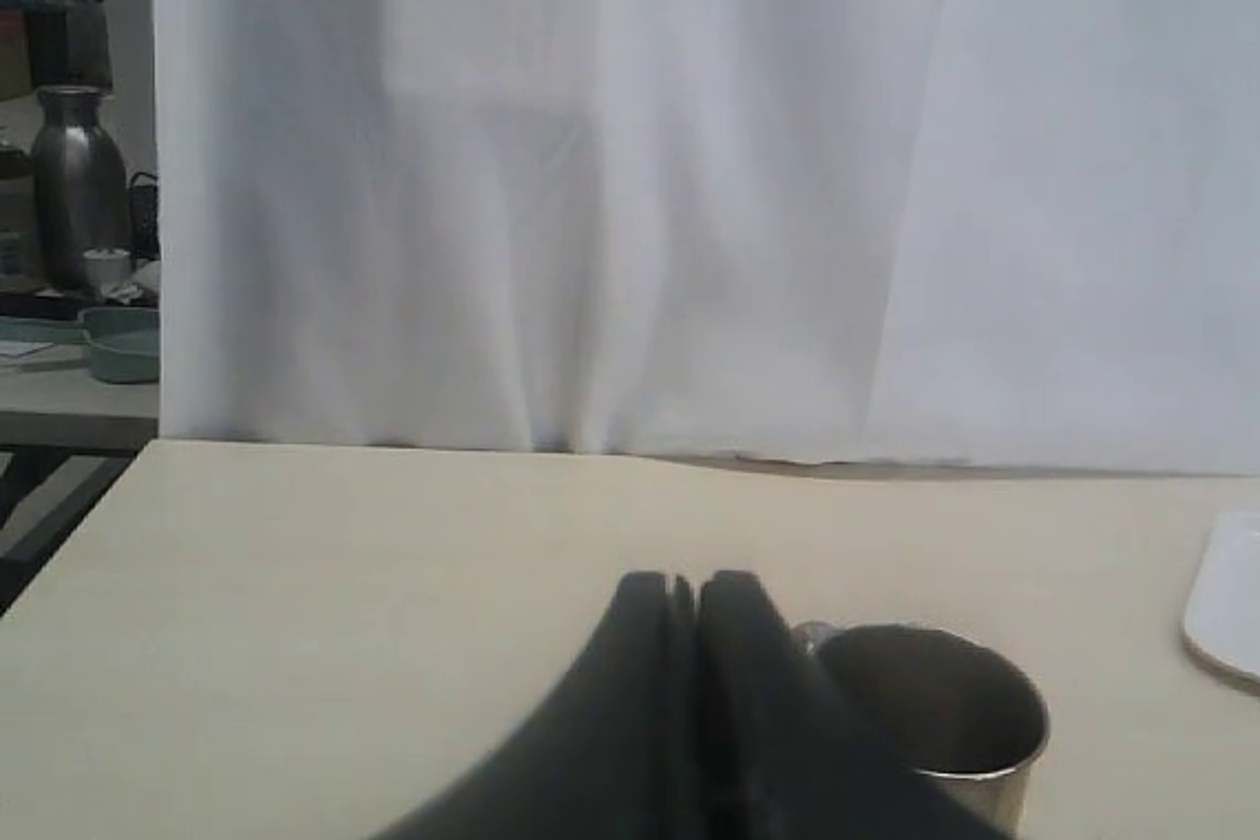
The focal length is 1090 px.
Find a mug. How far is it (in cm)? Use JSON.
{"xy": [956, 708], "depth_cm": 38.4}
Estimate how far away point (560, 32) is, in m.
0.604
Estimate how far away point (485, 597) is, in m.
0.538
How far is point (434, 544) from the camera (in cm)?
58.1
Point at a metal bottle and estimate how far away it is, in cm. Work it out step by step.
Pixel: (80, 173)
Opposite edges: (71, 86), (90, 291)
Apparent span = √((90 - 71)² + (291 - 86)²) = 206 px
Real span ≈ 17.9 cm
Distance = focal length × real span / apparent span = 1090 × 17.9 / 206 = 94.7 cm
